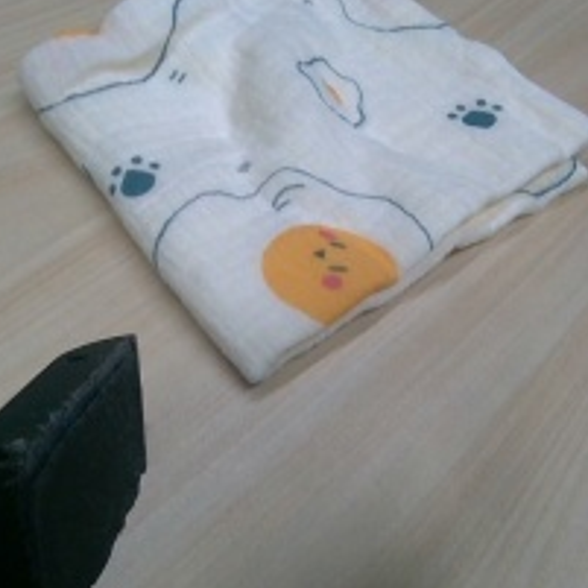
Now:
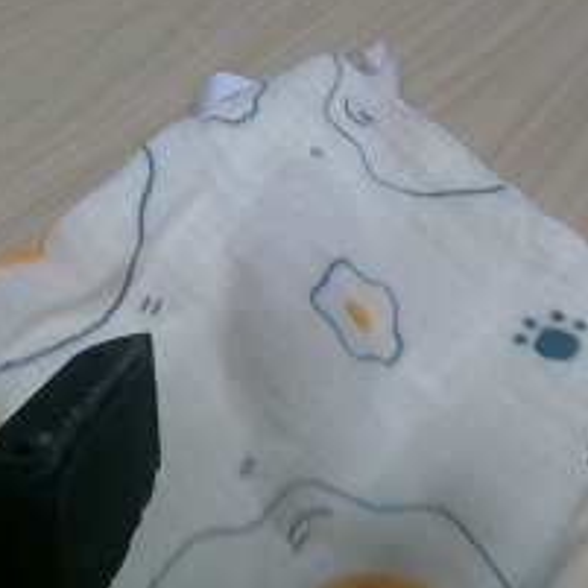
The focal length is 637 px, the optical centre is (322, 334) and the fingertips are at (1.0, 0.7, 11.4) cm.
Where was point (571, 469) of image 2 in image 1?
[483, 185]
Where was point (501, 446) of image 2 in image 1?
[433, 171]
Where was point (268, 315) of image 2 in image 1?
[265, 72]
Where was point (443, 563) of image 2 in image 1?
[384, 224]
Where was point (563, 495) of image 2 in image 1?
[475, 193]
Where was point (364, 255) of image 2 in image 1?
[339, 61]
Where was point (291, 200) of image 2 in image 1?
[286, 20]
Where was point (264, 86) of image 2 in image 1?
out of view
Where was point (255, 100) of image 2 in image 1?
out of view
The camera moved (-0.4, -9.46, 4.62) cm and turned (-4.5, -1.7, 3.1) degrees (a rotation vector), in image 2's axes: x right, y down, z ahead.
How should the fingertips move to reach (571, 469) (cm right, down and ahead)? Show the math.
Same point in image 1: (483, 185)
Lens distortion: small
With the camera's turn undone = (483, 185) rotated by (4.5, 1.7, -3.1) degrees = (497, 120)
Shift in y = 120 − 469 = -349 px
Pixels from centre = 120 − 334 = -214 px
Depth = (focal length × move down − pixels from centre × move ahead) ÷ shift = (637 × (-9.46) − (-214) × 4.62) ÷ (-349) = (-6026.02 − (-988.68)) ÷ (-349) = -5037.34 ÷ (-349) = 14.4 cm
Right of the camera = (x − centre x) × depth ÷ focal length = (571 − 322) × 14.4 ÷ 637 = 5.6 cm
Down from the camera = (y − centre y) × depth ÷ focal length = (469 − 334) × 14.4 ÷ 637 = 3.1 cm
From the fingertips = (right, down, depth) − fingertips = (5.6, 3.1, 14.4) − (1.0, 0.7, 11.4) = (4.6, 2.4, 3.0) cm
If I closed now, would that point be between the fingertips? no
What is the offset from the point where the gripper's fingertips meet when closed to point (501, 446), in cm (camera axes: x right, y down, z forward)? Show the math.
Same point in image 1: (433, 171)
Lens distortion: small
With the camera's turn undone = (433, 171) rotated by (4.5, 1.7, -3.1) degrees = (445, 109)
Shift in y = 109 − 446 = -337 px
Pixels from centre = 109 − 334 = -225 px
Depth = (focal length × move down − pixels from centre × move ahead) ÷ shift = (637 × (-9.46) − (-225) × 4.62) ÷ (-337) = (-6026.02 − (-1039.5)) ÷ (-337) = -4986.52 ÷ (-337) = 14.8 cm
Right of the camera = (x − centre x) × depth ÷ focal length = (501 − 322) × 14.8 ÷ 637 = 4.2 cm
Down from the camera = (y − centre y) × depth ÷ focal length = (446 − 334) × 14.8 ÷ 637 = 2.6 cm
From the fingertips = (right, down, depth) − fingertips = (4.2, 2.6, 14.8) − (1.0, 0.7, 11.4) = (3.2, 1.9, 3.4) cm
If I closed now, would that point be between the fingertips? no
